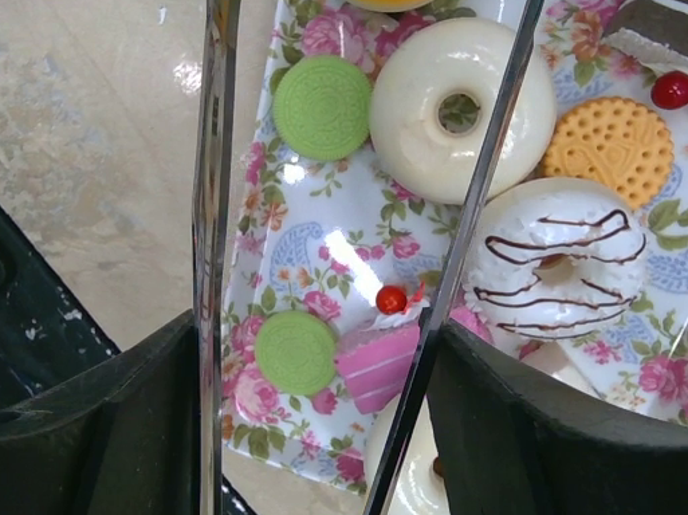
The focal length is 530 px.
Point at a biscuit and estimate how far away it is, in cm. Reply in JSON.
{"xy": [612, 141], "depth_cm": 20.5}
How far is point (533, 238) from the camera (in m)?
0.191
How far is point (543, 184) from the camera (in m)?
0.195
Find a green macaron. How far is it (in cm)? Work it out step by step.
Position in the image: (323, 94)
Edge pixels: (322, 55), (322, 160)
Size in pixels = 160 - 55 = 105 px
Physical size ≈ 4.3 cm
Depth = focal length * physical size / size in pixels = 530 * 4.3 / 105 = 21.7 cm
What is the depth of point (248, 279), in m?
0.262
